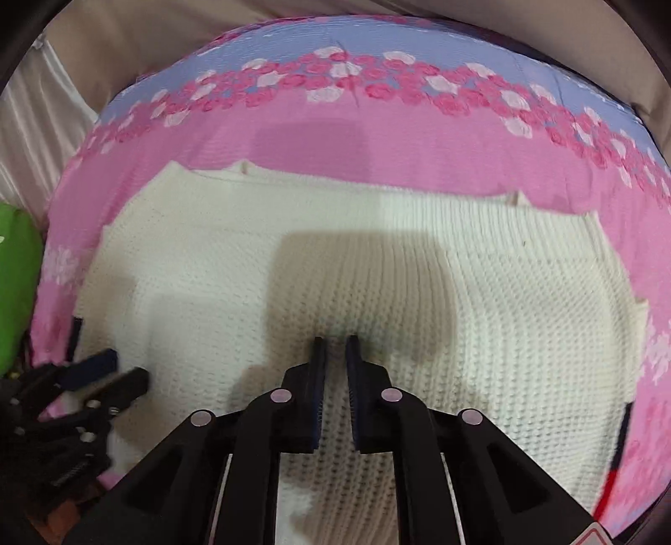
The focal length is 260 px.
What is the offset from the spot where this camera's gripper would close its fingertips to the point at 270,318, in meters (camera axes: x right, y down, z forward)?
(-0.035, -0.018, 0.004)

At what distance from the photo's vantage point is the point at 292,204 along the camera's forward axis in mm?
165

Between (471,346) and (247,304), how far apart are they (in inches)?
4.70

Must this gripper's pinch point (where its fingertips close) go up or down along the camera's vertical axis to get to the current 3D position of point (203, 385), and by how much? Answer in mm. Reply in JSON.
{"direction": "down", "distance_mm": 21}

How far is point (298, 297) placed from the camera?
135 mm

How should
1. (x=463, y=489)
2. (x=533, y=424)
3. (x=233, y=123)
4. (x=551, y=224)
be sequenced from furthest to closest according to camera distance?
(x=233, y=123) > (x=551, y=224) > (x=533, y=424) > (x=463, y=489)

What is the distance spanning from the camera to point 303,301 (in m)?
0.134

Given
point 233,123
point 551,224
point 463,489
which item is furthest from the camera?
point 233,123

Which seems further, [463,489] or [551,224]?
[551,224]

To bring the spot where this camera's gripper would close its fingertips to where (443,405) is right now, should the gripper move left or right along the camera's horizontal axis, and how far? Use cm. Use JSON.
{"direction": "right", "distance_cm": 5.0}

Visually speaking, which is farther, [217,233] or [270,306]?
[217,233]

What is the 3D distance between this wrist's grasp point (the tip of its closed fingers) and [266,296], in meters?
0.049

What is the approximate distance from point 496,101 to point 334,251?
0.253 meters

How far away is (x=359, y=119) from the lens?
7.64 inches

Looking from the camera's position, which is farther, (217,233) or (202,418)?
(217,233)

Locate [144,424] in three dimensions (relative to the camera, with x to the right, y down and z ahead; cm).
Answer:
(-12.7, 9.4, 11.7)

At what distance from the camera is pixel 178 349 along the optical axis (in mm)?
133

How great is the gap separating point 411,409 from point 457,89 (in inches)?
11.67

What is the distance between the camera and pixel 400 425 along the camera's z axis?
0.065 m

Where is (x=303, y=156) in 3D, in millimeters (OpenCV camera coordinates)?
(-26, -101, 188)

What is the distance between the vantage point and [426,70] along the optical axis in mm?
209

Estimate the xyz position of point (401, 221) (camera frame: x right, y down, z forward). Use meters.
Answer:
(0.040, -0.037, 0.151)

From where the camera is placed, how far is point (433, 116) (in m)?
0.187

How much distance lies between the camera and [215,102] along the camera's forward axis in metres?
0.235

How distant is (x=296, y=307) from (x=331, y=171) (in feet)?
0.355

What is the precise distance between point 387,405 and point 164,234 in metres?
0.184
